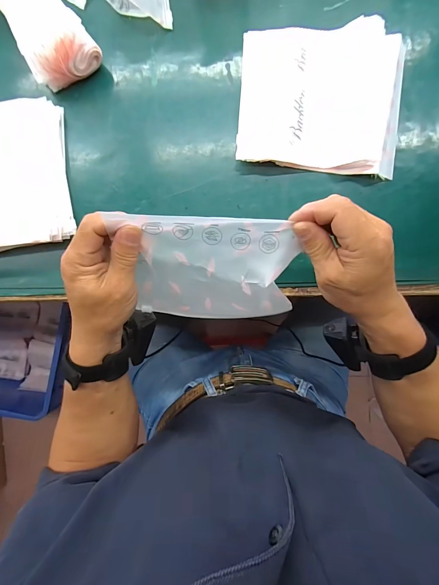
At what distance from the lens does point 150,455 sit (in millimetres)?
302

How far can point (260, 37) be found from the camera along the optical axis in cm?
39.4

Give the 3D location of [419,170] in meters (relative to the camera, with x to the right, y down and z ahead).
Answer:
(0.265, -0.162, 0.383)

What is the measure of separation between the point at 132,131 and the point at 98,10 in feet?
0.62

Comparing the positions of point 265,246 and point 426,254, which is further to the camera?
point 426,254

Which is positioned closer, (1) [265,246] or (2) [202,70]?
(1) [265,246]

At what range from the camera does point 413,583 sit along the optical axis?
167mm

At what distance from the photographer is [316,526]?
0.632 feet

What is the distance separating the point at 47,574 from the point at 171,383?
352 mm

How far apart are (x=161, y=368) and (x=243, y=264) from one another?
35.6 centimetres

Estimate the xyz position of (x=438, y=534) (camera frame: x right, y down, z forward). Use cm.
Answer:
(15.2, 16.7, 20.1)

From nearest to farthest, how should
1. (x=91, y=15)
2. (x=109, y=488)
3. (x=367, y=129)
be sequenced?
(x=109, y=488) < (x=367, y=129) < (x=91, y=15)

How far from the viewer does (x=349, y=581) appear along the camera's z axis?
6.44 inches

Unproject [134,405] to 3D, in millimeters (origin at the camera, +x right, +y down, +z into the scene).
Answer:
(-105, 138, 355)

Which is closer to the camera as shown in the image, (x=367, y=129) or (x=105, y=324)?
(x=105, y=324)

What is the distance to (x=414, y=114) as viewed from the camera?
1.278ft

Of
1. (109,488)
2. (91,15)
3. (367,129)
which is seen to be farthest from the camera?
(91,15)

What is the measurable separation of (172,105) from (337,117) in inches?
8.79

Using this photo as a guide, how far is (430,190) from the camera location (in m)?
0.38

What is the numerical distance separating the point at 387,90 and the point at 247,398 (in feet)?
1.43

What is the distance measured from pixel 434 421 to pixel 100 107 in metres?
0.56

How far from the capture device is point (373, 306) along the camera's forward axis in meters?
0.26

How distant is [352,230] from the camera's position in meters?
0.23
